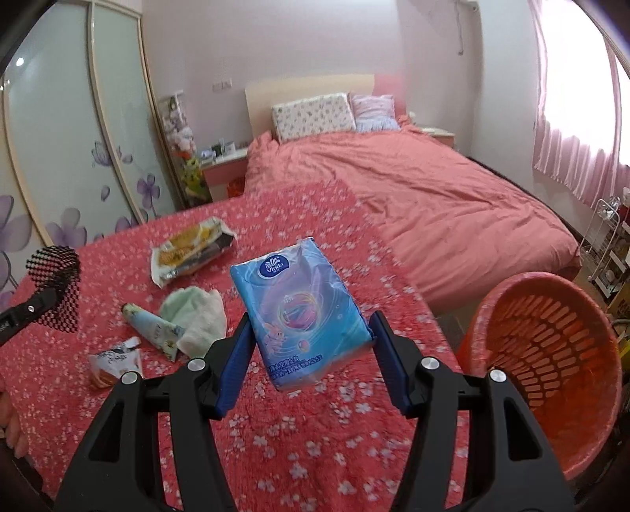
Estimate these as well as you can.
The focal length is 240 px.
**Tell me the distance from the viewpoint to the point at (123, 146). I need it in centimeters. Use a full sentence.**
The point at (123, 146) is at a depth of 114.3 centimeters.

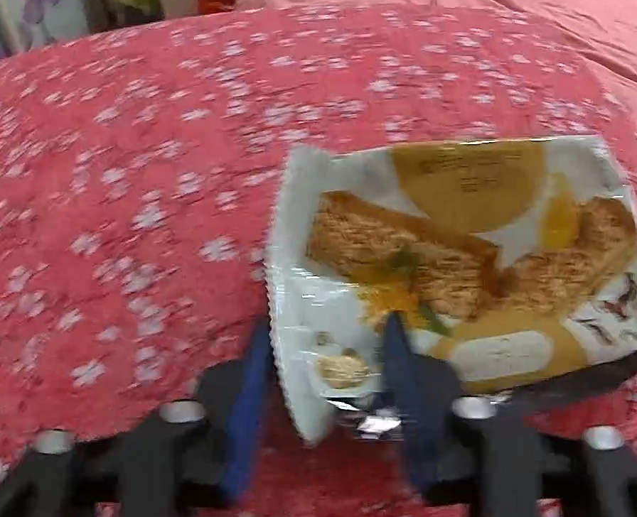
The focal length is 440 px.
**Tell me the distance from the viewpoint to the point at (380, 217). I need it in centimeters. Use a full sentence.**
The point at (380, 217) is at a depth of 12.4 centimeters.

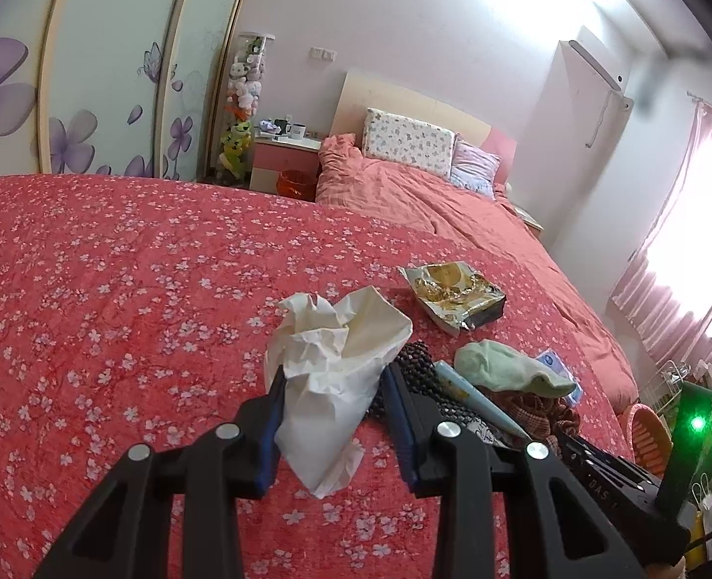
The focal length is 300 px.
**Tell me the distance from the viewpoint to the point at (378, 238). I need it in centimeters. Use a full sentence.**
The point at (378, 238) is at a depth of 40.1 centimeters.

